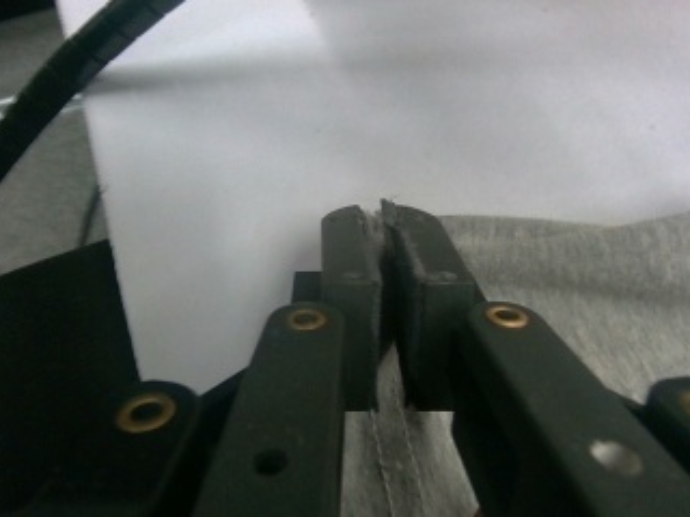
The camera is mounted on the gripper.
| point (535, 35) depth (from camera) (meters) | 0.15 |
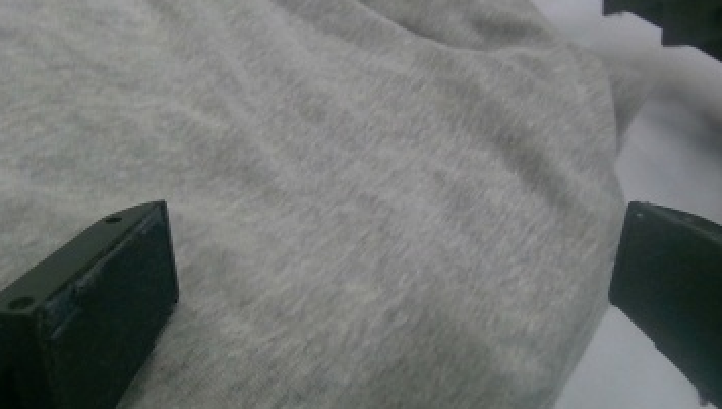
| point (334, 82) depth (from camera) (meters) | 0.20 |
